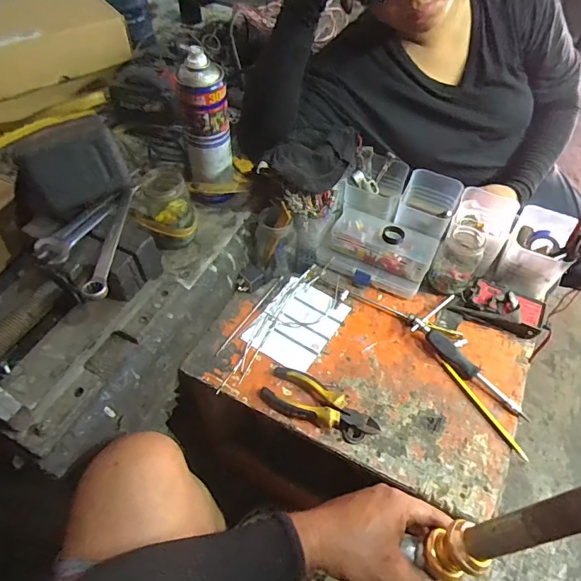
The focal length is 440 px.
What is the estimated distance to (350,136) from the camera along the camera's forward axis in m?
0.662

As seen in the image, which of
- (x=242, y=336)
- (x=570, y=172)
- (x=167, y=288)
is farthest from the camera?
(x=570, y=172)

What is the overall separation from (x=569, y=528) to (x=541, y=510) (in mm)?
20

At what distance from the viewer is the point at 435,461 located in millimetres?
546

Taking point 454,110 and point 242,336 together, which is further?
point 454,110

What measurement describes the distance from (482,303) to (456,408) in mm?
170

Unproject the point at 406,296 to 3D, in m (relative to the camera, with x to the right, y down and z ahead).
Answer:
(0.184, 0.010, 0.691)

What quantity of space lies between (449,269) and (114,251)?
47.6cm

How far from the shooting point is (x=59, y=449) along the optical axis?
0.479 metres

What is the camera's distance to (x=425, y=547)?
425 mm

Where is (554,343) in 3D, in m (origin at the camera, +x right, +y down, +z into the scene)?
(0.735, 0.149, 1.213)

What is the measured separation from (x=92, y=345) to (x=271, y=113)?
45.2 centimetres

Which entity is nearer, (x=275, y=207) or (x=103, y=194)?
(x=103, y=194)

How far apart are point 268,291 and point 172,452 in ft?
0.947

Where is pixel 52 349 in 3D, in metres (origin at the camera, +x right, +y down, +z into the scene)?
(-0.273, 0.068, 0.500)

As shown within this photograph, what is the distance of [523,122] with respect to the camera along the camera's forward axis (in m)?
0.822

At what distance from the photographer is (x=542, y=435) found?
41.66 inches

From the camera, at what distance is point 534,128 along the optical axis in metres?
0.832

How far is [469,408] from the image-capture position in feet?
1.918

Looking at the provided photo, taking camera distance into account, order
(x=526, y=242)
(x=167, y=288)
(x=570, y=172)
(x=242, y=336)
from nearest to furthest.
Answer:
1. (x=167, y=288)
2. (x=242, y=336)
3. (x=526, y=242)
4. (x=570, y=172)

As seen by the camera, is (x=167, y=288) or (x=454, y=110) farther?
(x=454, y=110)

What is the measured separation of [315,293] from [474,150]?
0.443m

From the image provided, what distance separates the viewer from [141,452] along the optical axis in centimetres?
46.9
